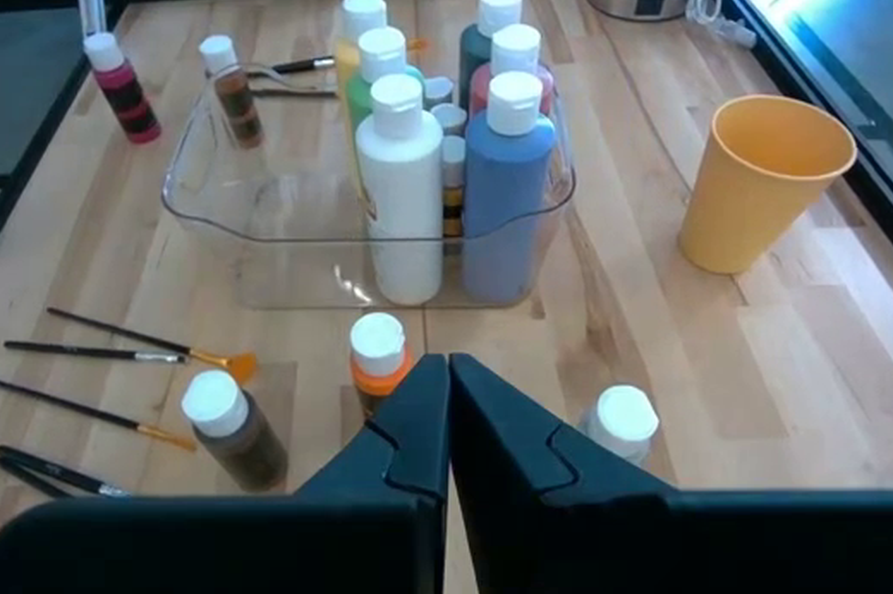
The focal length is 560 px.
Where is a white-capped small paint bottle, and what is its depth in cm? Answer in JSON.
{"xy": [619, 423], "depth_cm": 24.4}
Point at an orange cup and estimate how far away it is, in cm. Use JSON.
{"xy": [782, 146], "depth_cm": 37.4}
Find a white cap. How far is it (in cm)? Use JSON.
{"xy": [213, 400], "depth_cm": 26.1}
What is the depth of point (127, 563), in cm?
3.3
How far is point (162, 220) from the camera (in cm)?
47.6
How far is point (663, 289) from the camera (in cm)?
40.5
